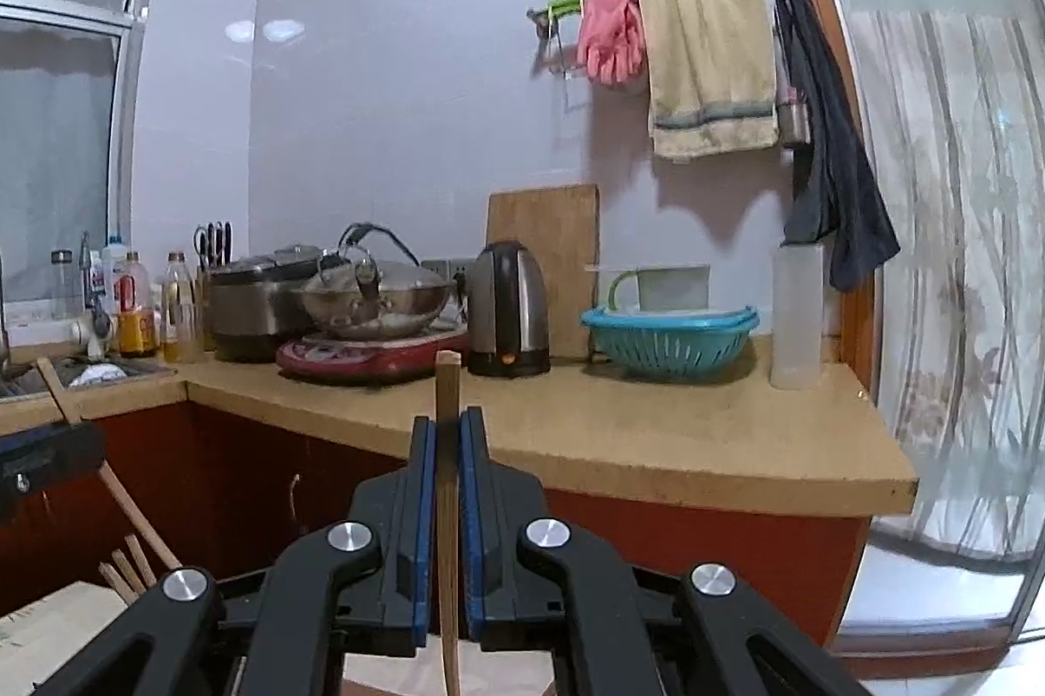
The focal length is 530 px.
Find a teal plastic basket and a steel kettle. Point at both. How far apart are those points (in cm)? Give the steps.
Teal plastic basket: pixel (663, 346), depth ≈ 74.7 cm
Steel kettle: pixel (509, 327), depth ≈ 88.0 cm
Gap in the image plane ≈ 22.1 cm
Depth gap = 88.0 − 74.7 = 13.3 cm
Total distance = √(gap in the image plane² + depth gap²) = √(22.1² + 13.3²) = 25.8 cm
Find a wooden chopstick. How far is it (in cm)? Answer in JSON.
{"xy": [447, 362], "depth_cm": 11.3}
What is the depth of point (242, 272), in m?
1.090
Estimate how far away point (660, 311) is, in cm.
82.7
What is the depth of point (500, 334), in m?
0.885
